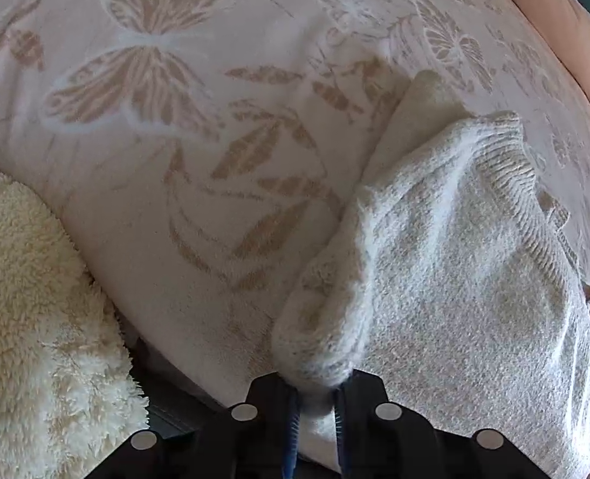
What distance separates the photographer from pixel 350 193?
169mm

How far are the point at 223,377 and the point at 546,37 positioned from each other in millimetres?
1073

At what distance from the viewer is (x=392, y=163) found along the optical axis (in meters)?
0.174

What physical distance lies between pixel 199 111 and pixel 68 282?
9.7 centimetres

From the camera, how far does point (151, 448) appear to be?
0.063m

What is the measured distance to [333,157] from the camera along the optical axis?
170 mm

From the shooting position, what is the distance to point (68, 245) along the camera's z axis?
0.117 m

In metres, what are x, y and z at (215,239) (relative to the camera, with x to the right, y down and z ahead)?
(-0.034, 0.000, 0.140)

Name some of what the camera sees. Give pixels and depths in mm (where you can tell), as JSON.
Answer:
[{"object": "cream knit sweater", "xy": [468, 290], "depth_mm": 176}, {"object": "bed", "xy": [166, 139], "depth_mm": 138}, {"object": "fluffy white cushion", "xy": [5, 344]}]

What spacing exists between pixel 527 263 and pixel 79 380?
0.928 ft

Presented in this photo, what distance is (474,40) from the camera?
318mm

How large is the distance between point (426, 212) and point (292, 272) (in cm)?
8.1

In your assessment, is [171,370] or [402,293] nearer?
[171,370]

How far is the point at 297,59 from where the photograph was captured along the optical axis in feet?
0.581

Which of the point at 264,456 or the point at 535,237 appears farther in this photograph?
the point at 535,237

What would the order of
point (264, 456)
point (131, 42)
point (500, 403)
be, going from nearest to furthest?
point (264, 456) < point (131, 42) < point (500, 403)

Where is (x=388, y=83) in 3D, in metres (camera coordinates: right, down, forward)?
(0.063, -0.111, 0.208)

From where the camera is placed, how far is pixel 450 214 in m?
0.180
